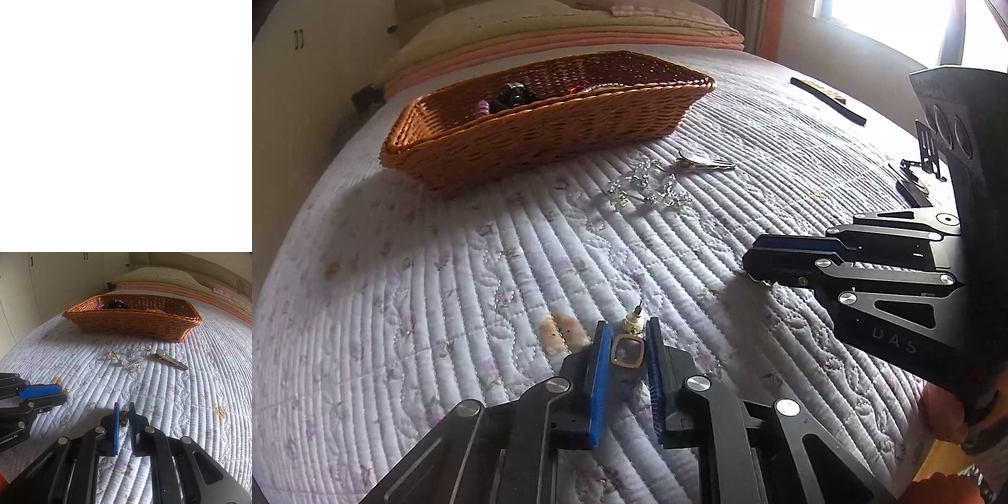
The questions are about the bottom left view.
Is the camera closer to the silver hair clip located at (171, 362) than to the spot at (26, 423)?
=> no
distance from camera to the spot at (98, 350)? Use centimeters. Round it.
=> The camera is 21 centimeters from the spot at (98, 350).
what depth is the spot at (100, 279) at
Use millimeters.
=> That's 1438 millimeters.
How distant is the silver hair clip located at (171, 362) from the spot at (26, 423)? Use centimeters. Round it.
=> Estimated: 20 centimeters.
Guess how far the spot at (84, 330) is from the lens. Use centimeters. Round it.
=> It's roughly 26 centimeters from the lens.
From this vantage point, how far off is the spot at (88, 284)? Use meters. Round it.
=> About 1.28 meters from the camera.
